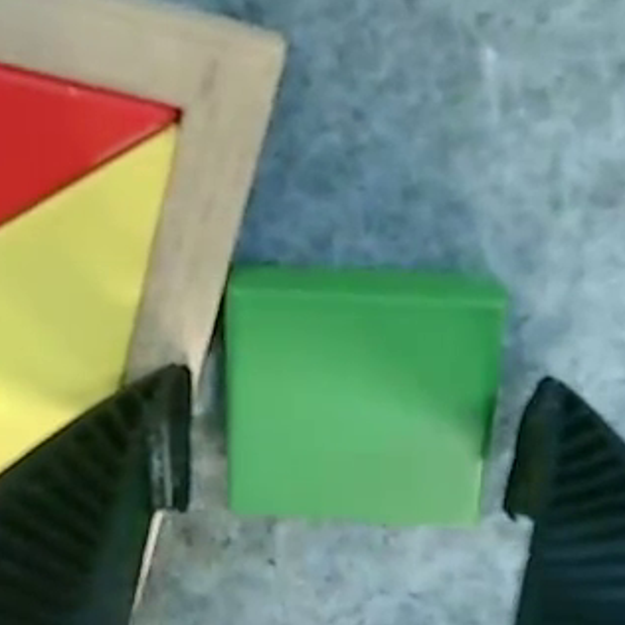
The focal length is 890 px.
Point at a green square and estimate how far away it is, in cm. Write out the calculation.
Position in the image: (360, 368)
Endpoints: (227, 392), (496, 400)
Apparent size = √((496 − 227)² + (400 − 392)²) = 269 px
Real size ≈ 3.5 cm
Depth = focal length × real size ÷ apparent size = 890 × 3.5 ÷ 269 = 11.6 cm
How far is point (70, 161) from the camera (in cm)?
10.5
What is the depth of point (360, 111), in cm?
11.1
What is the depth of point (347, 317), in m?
0.11
